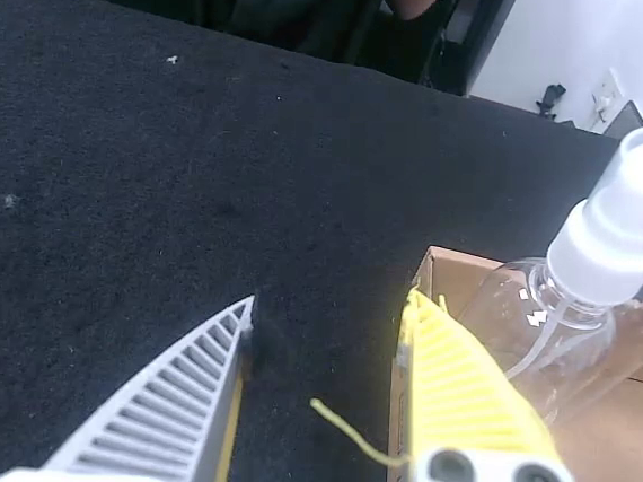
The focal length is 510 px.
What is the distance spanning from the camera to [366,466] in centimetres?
20.3

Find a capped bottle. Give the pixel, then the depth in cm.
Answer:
(621, 241), 12.4 cm

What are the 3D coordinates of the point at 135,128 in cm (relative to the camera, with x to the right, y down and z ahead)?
(-10.9, -6.6, 30.0)

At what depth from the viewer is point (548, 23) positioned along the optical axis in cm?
126.0

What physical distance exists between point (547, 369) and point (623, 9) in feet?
4.20

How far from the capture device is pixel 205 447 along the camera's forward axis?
86mm

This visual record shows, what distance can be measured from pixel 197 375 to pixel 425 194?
243 mm

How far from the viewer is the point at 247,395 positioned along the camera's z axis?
0.693ft

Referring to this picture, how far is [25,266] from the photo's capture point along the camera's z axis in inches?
8.91

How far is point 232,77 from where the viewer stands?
1.169 feet

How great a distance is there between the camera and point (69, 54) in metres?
0.33

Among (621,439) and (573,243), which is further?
(621,439)

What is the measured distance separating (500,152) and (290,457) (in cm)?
26.3

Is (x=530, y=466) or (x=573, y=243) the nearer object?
(x=530, y=466)

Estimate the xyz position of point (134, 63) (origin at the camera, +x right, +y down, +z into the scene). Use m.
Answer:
(-0.125, -0.118, 0.342)

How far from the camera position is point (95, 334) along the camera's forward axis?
21.4 centimetres

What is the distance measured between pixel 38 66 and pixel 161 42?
0.278 ft

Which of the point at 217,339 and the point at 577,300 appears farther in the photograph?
the point at 577,300
